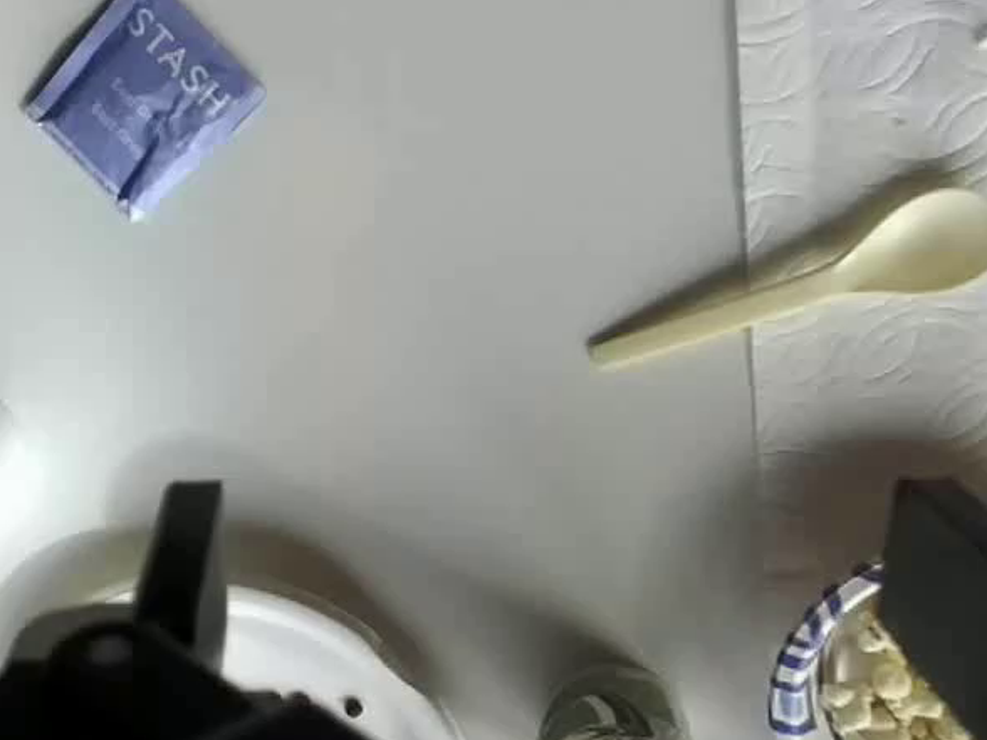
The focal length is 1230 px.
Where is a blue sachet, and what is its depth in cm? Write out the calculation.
Position in the image: (145, 98)
Edge pixels: (77, 159), (205, 31)
Size in pixels = sqrt((205 - 77)^2 + (159 - 31)^2) = 181 px
Actual size: about 7.3 cm
Distance = focal length * actual size / size in pixels = 1230 * 7.3 / 181 = 49.6 cm
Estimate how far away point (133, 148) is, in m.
0.483
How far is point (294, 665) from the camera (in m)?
0.556
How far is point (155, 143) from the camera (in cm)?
48.0
